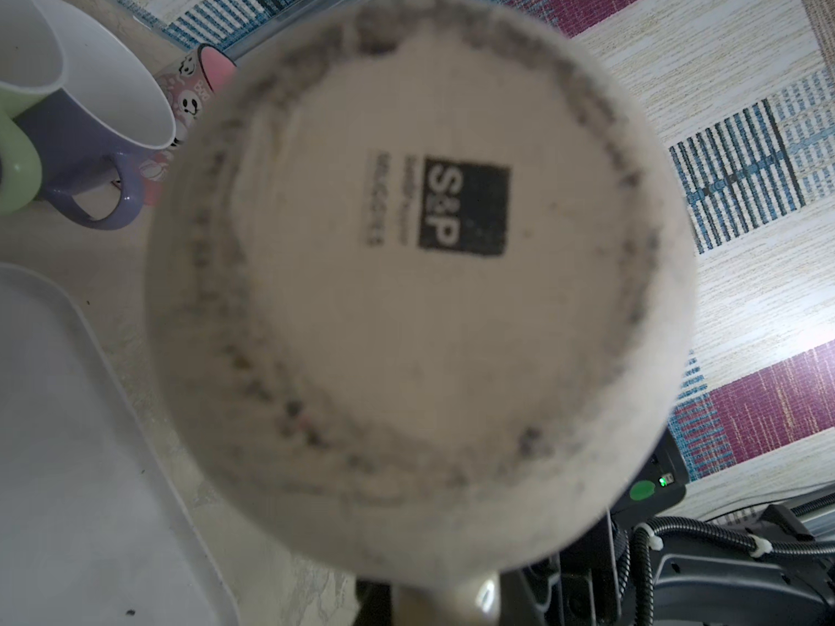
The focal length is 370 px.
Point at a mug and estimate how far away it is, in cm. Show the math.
Pixel: (101, 124)
Endpoints: (79, 223), (110, 32)
Span in the image = √((110 − 79)² + (223 − 32)²) = 193 px
Real span ≈ 12.1 cm
Distance = focal length × real span ÷ span in the image = 370 × 12.1 ÷ 193 = 23.2 cm
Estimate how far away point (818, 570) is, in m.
0.307
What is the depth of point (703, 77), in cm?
52.4
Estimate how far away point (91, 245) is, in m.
0.249
